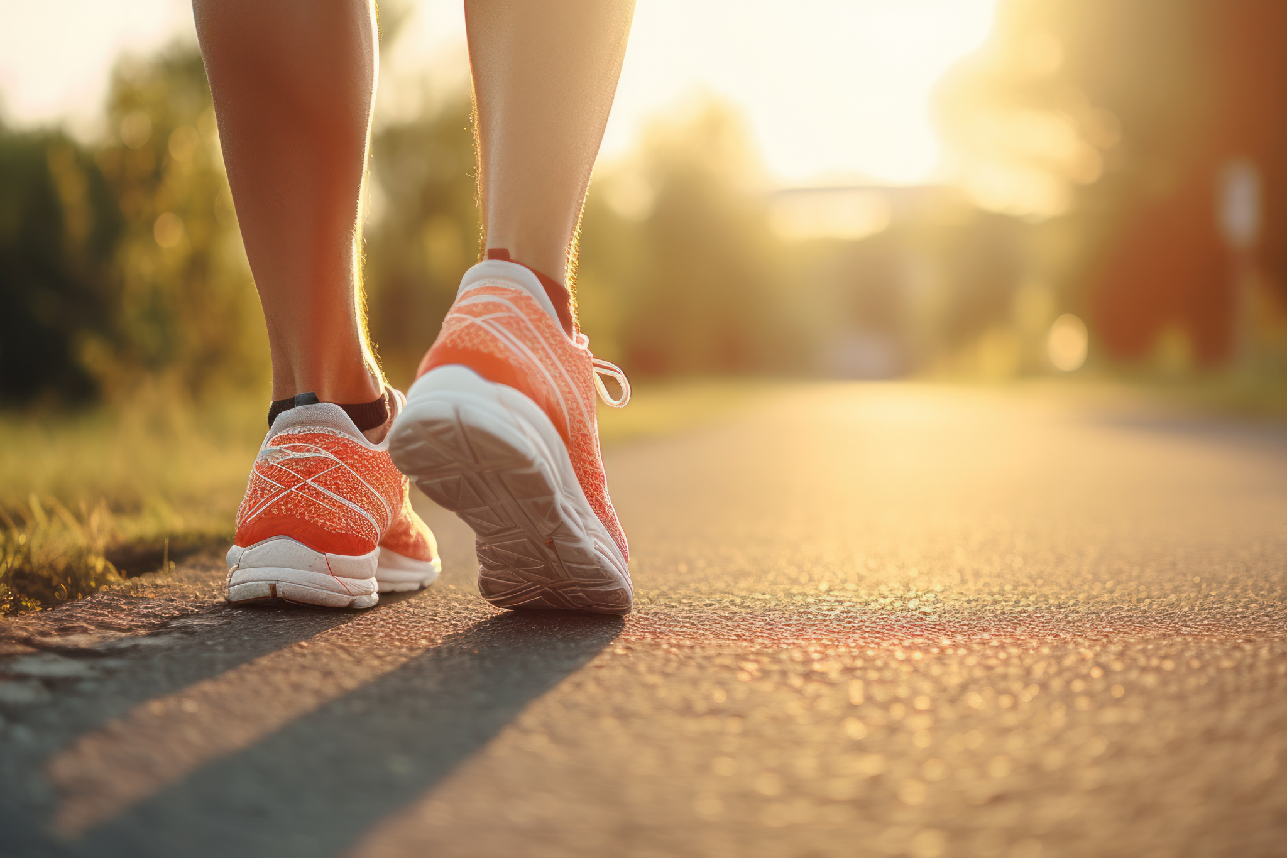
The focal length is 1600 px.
[INFO] breadth of the orange running shoe at [519, 445] (centimetres): 11.4
[INFO] farther object (the orange running shoe at [519, 445] | the black ankle sock at [354, 412]): black ankle sock
